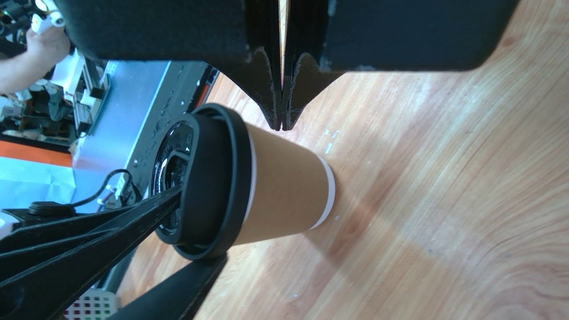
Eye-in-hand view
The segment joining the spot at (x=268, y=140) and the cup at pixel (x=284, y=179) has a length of 24 millimetres.
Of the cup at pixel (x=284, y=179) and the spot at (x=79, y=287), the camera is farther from the cup at pixel (x=284, y=179).
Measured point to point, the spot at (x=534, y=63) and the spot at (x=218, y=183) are 171 millimetres apart.
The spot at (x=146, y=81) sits 552 millimetres from the camera.
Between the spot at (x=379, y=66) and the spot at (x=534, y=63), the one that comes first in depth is the spot at (x=379, y=66).
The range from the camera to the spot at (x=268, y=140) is 161 millimetres.
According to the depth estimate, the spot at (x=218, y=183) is 134 millimetres from the camera.
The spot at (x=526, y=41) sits 152 millimetres from the camera.
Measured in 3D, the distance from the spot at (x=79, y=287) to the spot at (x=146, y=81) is 526 millimetres.
